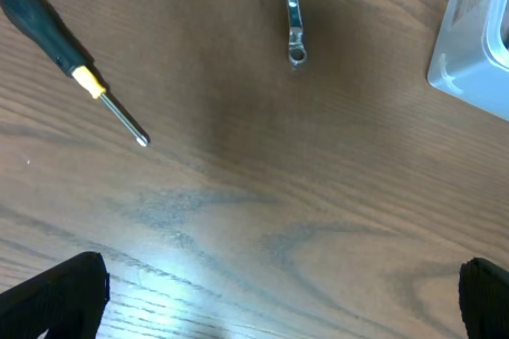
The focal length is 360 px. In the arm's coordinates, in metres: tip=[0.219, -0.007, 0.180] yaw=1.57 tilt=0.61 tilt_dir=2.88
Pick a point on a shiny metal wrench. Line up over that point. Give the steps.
Shiny metal wrench: pixel (296, 47)
Going straight down, the gripper lands at: (238, 220)
Offset right in the image ~ 0.043 m
Offset up in the image ~ 0.141 m
Image right, in the arm's axes = (cos(yaw), sin(yaw)) = (cos(1.57), sin(1.57)) = (0.001, 1.000)
Image up, in the arm's axes = (-sin(yaw), cos(yaw)) = (-1.000, 0.001)
Move = offset right * image right + offset up * image up = 0.043 * (0.001, 1.000) + 0.141 * (-1.000, 0.001) = (-0.141, 0.043) m
Target = tip + move = (0.219, -0.007) + (-0.141, 0.043) = (0.078, 0.036) m
Length of the move = sqrt((-0.141)**2 + 0.043**2) = 0.147 m
Already lined up (within 0.02 m)? 0.147 >= 0.02, so no
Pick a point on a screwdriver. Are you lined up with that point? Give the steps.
Screwdriver: pixel (30, 13)
Going straight down, the gripper lands at: (238, 220)
Offset right in the image ~ -0.153 m
Offset up in the image ~ 0.147 m
Image right, in the arm's axes = (cos(yaw), sin(yaw)) = (cos(1.57), sin(1.57)) = (0.001, 1.000)
Image up, in the arm's axes = (-sin(yaw), cos(yaw)) = (-1.000, 0.001)
Move = offset right * image right + offset up * image up = -0.153 * (0.001, 1.000) + 0.147 * (-1.000, 0.001) = (-0.147, -0.153) m
Target = tip + move = (0.219, -0.007) + (-0.147, -0.153) = (0.072, -0.160) m
Length of the move = sqrt((-0.147)**2 + (-0.153)**2) = 0.212 m
Lined up (within 0.02 m)? 0.212 >= 0.02, so no
